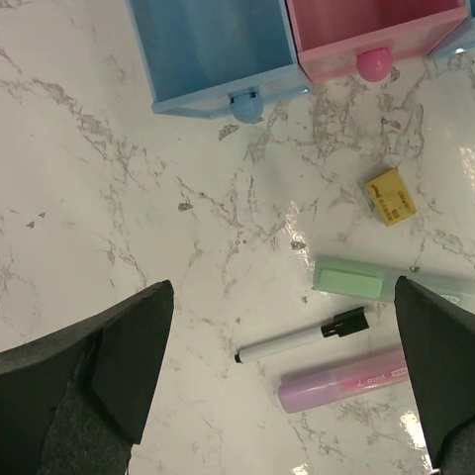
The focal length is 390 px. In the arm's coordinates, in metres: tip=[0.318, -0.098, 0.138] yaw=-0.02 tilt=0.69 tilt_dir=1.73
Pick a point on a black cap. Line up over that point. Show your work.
Black cap: at (350, 322)
Where the gripper would land: (310, 229)
Error right in the image ≈ 0.029 m
Error up in the image ≈ -0.063 m
Image right, in the arm's axes = (cos(yaw), sin(yaw)) = (cos(-0.02), sin(-0.02)) = (1.000, -0.020)
Image up, in the arm's axes = (-sin(yaw), cos(yaw)) = (0.020, 1.000)
Move = error right × image right + error up × image up = 0.029 × (1.000, -0.020) + (-0.063) × (0.020, 1.000) = (0.028, -0.064) m
Target = tip + move = (0.318, -0.098) + (0.028, -0.064) = (0.346, -0.162) m
Length of the move = √(0.028² + (-0.064)²) = 0.070 m
Already lined up (within 0.02 m)? 0.070 ≥ 0.02, so no
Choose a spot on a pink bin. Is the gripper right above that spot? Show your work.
Pink bin: at (363, 40)
Where the gripper would land: (310, 229)
Error right in the image ≈ 0.029 m
Error up in the image ≈ 0.101 m
Image right, in the arm's axes = (cos(yaw), sin(yaw)) = (cos(-0.02), sin(-0.02)) = (1.000, -0.020)
Image up, in the arm's axes = (-sin(yaw), cos(yaw)) = (0.020, 1.000)
Move = error right × image right + error up × image up = 0.029 × (1.000, -0.020) + 0.101 × (0.020, 1.000) = (0.031, 0.100) m
Target = tip + move = (0.318, -0.098) + (0.031, 0.100) = (0.349, 0.002) m
Length of the move = √(0.031² + 0.100²) = 0.105 m
Lined up (within 0.02 m)? 0.105 ≥ 0.02, so no
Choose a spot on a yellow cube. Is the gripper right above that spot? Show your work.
Yellow cube: at (387, 190)
Where the gripper would land: (310, 229)
Error right in the image ≈ 0.049 m
Error up in the image ≈ 0.029 m
Image right, in the arm's axes = (cos(yaw), sin(yaw)) = (cos(-0.02), sin(-0.02)) = (1.000, -0.020)
Image up, in the arm's axes = (-sin(yaw), cos(yaw)) = (0.020, 1.000)
Move = error right × image right + error up × image up = 0.049 × (1.000, -0.020) + 0.029 × (0.020, 1.000) = (0.050, 0.028) m
Target = tip + move = (0.318, -0.098) + (0.050, 0.028) = (0.368, -0.070) m
Length of the move = √(0.050² + 0.028²) = 0.057 m
Lined up (within 0.02 m)? 0.057 ≥ 0.02, so no
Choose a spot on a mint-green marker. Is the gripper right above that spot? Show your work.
Mint-green marker: at (336, 276)
Where the gripper would land: (310, 229)
Error right in the image ≈ 0.019 m
Error up in the image ≈ -0.028 m
Image right, in the arm's axes = (cos(yaw), sin(yaw)) = (cos(-0.02), sin(-0.02)) = (1.000, -0.020)
Image up, in the arm's axes = (-sin(yaw), cos(yaw)) = (0.020, 1.000)
Move = error right × image right + error up × image up = 0.019 × (1.000, -0.020) + (-0.028) × (0.020, 1.000) = (0.018, -0.028) m
Target = tip + move = (0.318, -0.098) + (0.018, -0.028) = (0.336, -0.126) m
Length of the move = √(0.018² + (-0.028)²) = 0.033 m
Lined up (within 0.02 m)? 0.033 ≥ 0.02, so no
